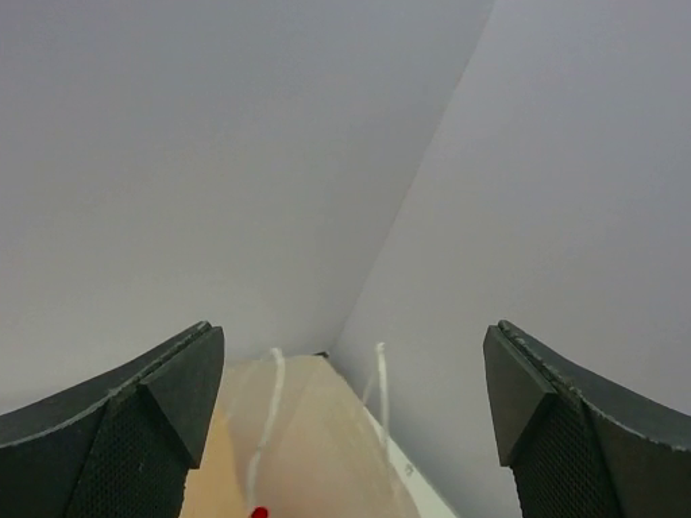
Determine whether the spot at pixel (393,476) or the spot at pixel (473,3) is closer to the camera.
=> the spot at pixel (393,476)
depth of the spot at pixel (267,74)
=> approximately 60.8 cm
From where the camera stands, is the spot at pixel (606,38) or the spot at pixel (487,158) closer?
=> the spot at pixel (606,38)
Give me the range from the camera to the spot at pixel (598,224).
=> approximately 66.1 cm
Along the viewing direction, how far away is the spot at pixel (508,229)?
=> approximately 75.2 cm
